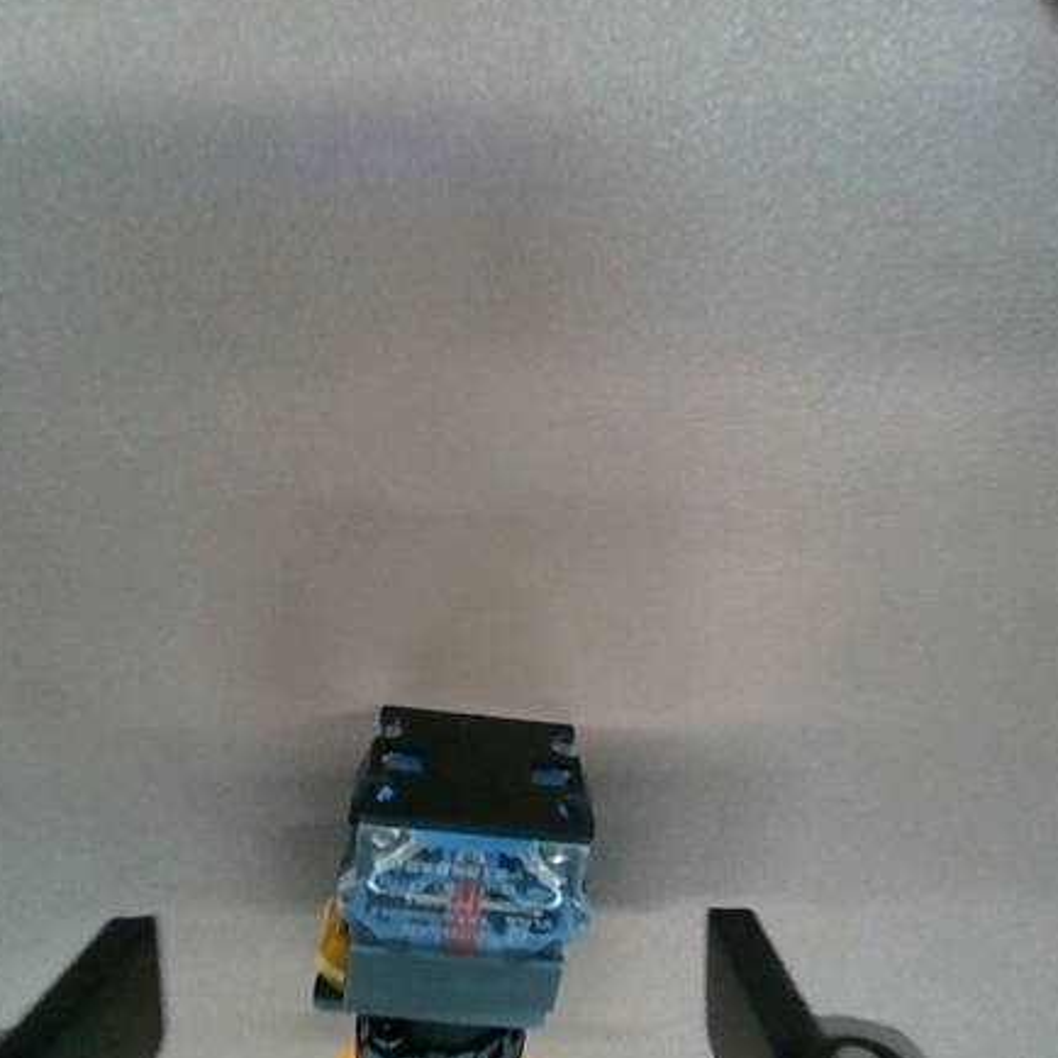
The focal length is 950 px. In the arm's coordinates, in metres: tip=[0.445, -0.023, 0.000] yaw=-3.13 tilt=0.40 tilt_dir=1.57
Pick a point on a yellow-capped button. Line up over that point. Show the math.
Yellow-capped button: pixel (454, 910)
Where the gripper would land: (438, 935)
Offset right in the picture: about 0.005 m
Offset up in the picture: about 0.025 m
Picture right, in the arm's axes = (cos(yaw), sin(yaw)) = (cos(-3.13), sin(-3.13)) = (-1.000, -0.012)
Picture up, in the arm's axes = (-sin(yaw), cos(yaw)) = (0.012, -1.000)
Move = offset right * picture right + offset up * picture up = 0.005 * (-1.000, -0.012) + 0.025 * (0.012, -1.000) = (-0.005, -0.025) m
New position = tip + move = (0.445, -0.023) + (-0.005, -0.025) = (0.440, -0.048) m
Distance to move = sqrt((-0.005)^2 + (-0.025)^2) = 0.025 m
Lined up to begin with (within 0.02 m)? 0.025 >= 0.02, so no
